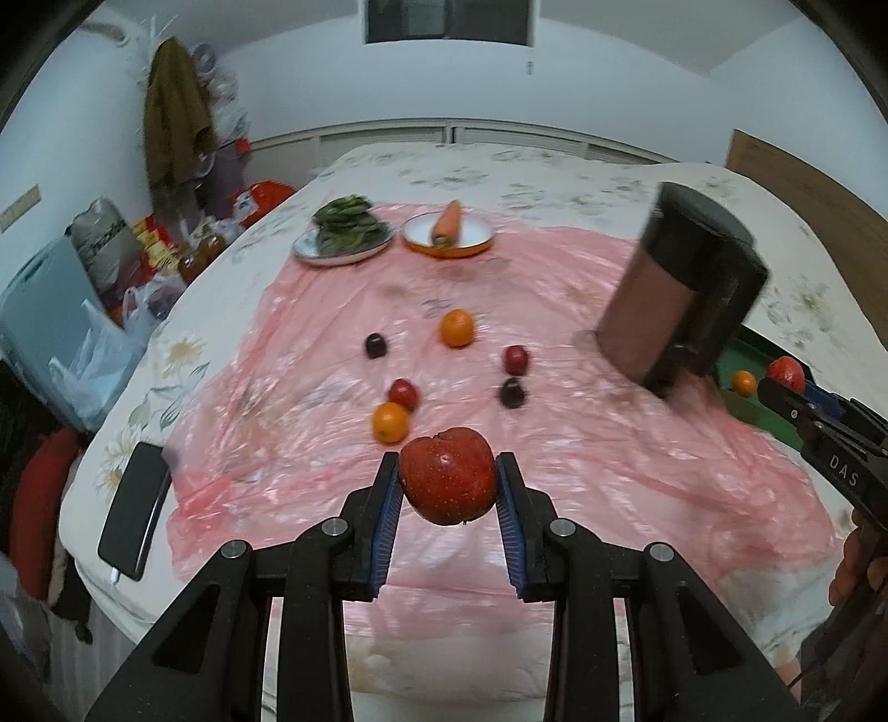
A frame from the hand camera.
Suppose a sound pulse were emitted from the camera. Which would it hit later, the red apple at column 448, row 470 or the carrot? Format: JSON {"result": "the carrot"}
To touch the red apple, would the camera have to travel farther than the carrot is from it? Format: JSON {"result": "no"}
